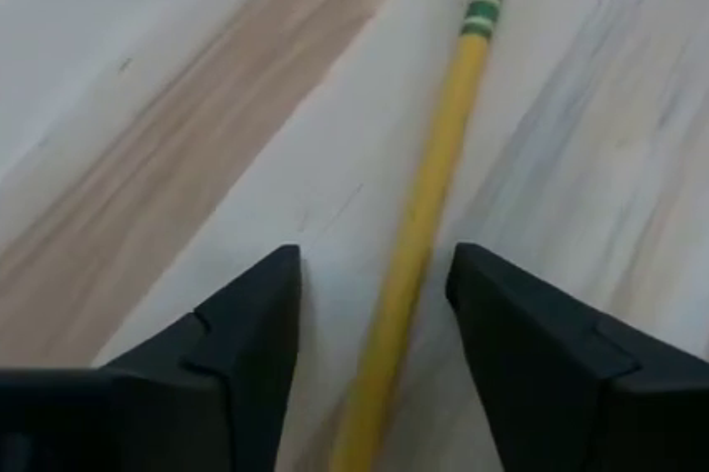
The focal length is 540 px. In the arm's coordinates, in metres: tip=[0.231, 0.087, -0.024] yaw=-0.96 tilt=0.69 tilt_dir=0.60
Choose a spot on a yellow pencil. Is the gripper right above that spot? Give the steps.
Yellow pencil: pixel (369, 399)
Spot straight below the gripper: (383, 272)
Error right in the image ~ -0.004 m
Error up in the image ~ -0.023 m
Image right, in the arm's axes = (cos(yaw), sin(yaw)) = (cos(-0.96), sin(-0.96)) = (0.574, -0.819)
Image up, in the arm's axes = (-sin(yaw), cos(yaw)) = (0.819, 0.574)
Move = error right * image right + error up * image up = -0.004 * (0.574, -0.819) + (-0.023) * (0.819, 0.574) = (-0.021, -0.010) m
Goal = tip + move = (0.231, 0.087) + (-0.021, -0.010) = (0.210, 0.077) m
Length of the move = sqrt((-0.021)**2 + (-0.010)**2) = 0.023 m
Lined up (within 0.02 m)? 0.023 >= 0.02, so no
